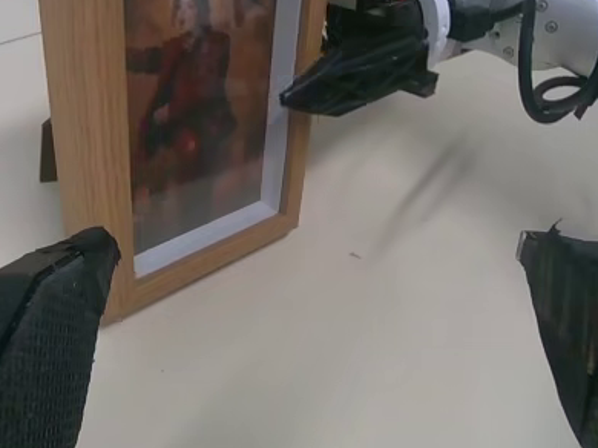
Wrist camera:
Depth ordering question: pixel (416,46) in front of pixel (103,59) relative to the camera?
no
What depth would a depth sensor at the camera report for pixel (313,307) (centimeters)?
That's 27.4 cm.
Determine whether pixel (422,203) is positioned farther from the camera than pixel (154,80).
yes
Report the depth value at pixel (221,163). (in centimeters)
Pixel (221,163) sits about 25.0 cm away.
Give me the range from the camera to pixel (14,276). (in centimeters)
Depth: 7.4 cm.
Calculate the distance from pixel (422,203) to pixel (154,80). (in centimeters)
Around 19.6 cm, point to point.
